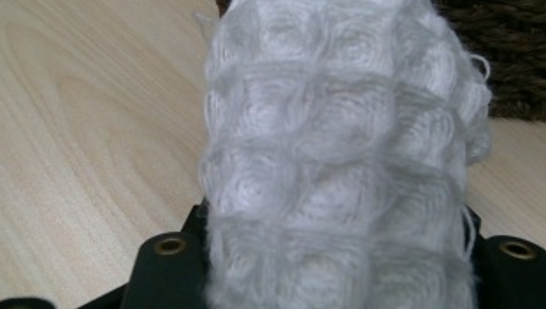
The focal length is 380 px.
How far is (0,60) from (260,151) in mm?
155

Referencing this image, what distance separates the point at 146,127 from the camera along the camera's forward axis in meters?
0.149

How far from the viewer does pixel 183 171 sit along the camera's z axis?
14.1cm

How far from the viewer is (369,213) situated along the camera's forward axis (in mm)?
63

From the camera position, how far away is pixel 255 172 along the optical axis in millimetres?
69

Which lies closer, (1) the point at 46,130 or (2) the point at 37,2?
(1) the point at 46,130

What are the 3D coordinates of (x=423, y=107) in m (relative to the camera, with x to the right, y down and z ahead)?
(0.028, -0.009, 0.070)

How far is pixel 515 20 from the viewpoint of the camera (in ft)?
0.373

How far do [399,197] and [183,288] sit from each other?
3.9 centimetres

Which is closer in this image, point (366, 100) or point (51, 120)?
point (366, 100)

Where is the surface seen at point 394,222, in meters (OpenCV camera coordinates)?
(0.021, 0.011, 0.064)

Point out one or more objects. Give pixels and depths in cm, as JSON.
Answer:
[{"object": "cloth", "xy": [339, 102], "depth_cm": 6.8}]

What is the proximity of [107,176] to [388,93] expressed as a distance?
0.111 meters

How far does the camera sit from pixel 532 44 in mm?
119

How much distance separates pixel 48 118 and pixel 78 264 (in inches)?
2.41

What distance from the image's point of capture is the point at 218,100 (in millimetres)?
78

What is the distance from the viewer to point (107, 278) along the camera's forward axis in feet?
0.412

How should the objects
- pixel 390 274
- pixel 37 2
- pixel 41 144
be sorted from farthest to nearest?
pixel 37 2, pixel 41 144, pixel 390 274
